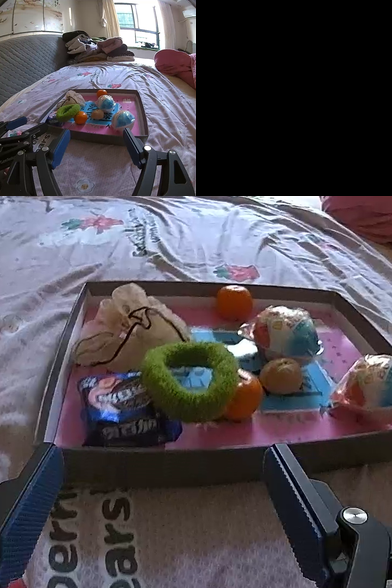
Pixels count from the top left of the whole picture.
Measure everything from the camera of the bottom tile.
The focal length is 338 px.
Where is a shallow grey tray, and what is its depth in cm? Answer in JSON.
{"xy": [352, 313], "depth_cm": 34.3}
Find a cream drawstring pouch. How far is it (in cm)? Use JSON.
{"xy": [129, 331], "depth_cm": 25.9}
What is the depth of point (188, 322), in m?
0.34
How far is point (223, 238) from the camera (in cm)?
55.9
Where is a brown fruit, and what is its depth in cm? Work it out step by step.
Location: (279, 376)
Opposite edges: (280, 358), (282, 394)
Span in the image = √((282 − 280)² + (394 − 358)²) = 36 px
True span ≈ 2.8 cm
Distance = focal length × true span ÷ span in the image = 338 × 2.8 ÷ 36 = 26.3 cm
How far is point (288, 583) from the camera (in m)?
0.14
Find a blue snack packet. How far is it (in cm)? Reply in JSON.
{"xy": [126, 407], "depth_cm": 20.4}
